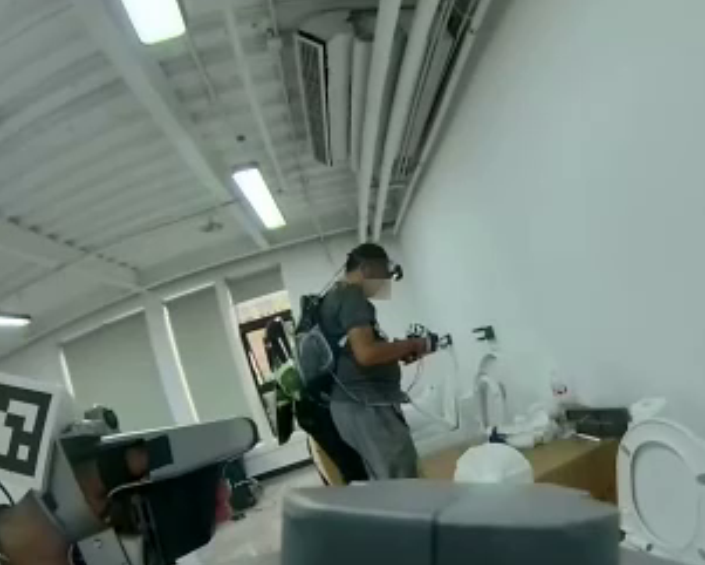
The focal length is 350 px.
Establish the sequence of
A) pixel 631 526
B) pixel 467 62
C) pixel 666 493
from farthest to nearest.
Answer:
pixel 467 62 > pixel 631 526 > pixel 666 493

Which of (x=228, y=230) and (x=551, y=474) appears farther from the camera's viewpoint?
(x=228, y=230)

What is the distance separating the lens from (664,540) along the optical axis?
498 mm

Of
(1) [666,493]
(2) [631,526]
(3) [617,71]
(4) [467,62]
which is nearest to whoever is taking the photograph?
(1) [666,493]

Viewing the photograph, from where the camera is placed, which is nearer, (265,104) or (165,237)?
(265,104)

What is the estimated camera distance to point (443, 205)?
2570 mm

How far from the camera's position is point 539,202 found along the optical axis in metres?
1.396

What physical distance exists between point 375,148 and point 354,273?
4.026 feet

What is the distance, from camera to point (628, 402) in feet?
3.143

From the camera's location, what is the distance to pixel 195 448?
0.222 meters

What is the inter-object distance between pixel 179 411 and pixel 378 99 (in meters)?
3.954

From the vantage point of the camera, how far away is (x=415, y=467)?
141.3cm

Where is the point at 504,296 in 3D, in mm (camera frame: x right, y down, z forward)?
(832, 57, 1854)

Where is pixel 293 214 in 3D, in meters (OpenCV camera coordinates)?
(-0.637, -0.730, 4.055)

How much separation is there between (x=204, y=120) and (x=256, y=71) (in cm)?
50.4

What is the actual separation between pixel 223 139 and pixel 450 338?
2326 millimetres

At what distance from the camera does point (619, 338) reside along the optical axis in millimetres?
995

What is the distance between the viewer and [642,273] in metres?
0.864

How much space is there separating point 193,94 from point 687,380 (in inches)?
109.64

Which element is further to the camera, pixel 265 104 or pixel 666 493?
pixel 265 104

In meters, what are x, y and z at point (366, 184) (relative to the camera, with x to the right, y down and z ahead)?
(0.095, -0.811, 3.028)

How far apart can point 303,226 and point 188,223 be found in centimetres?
125.6

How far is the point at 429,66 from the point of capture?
1.898 m
